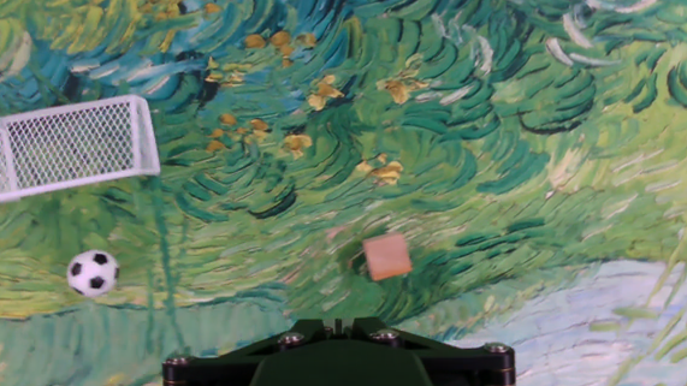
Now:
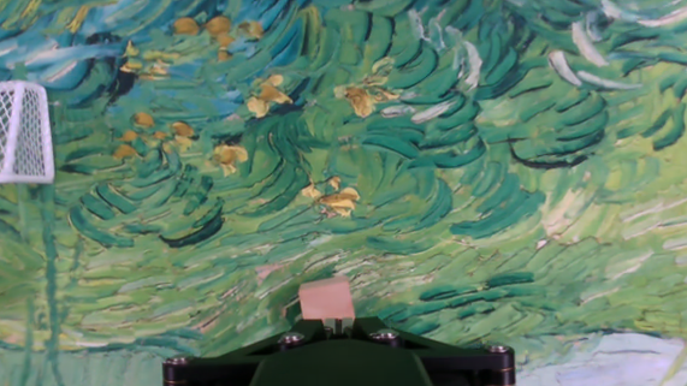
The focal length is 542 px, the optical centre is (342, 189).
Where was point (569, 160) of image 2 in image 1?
[567, 126]
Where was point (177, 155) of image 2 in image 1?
[256, 146]
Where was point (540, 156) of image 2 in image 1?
[544, 124]
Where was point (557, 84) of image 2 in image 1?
[554, 65]
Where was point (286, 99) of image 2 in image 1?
[339, 93]
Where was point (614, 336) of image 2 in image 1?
[610, 263]
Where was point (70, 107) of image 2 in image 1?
[168, 113]
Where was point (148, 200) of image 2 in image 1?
[236, 183]
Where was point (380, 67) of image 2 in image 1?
[412, 62]
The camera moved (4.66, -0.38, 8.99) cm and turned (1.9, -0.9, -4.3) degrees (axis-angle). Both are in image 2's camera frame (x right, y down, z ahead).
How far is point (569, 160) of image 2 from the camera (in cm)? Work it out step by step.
Match in image 1: (567, 126)
Lens distortion: small
With the camera's turn undone = (567, 126) rotated by (-1.9, 0.9, 4.3) degrees = (580, 161)
Shift in x = 580 - 569 = 11 px
Pixels from centre = 580 - 342 = 238 px
Depth = (focal length * move right - pixels from centre * move ahead) / shift = (542 * 4.66 - 238 * 8.99) / 11 = (2525.72 - 2139.62) / 11 = 386.1 / 11 = 35.1 cm
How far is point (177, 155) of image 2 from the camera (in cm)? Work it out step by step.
Match in image 1: (256, 146)
Lens distortion: small
With the camera's turn undone = (256, 146) rotated by (-1.9, 0.9, 4.3) degrees = (268, 158)
Shift in x = 268 - 177 = 91 px
Pixels from centre = 268 - 342 = -74 px
Depth = (focal length * move right - pixels from centre * move ahead) / shift = (542 * 4.66 - (-74) * 8.99) / 91 = (2525.72 - (-665.26)) / 91 = 3190.98 / 91 = 35.1 cm
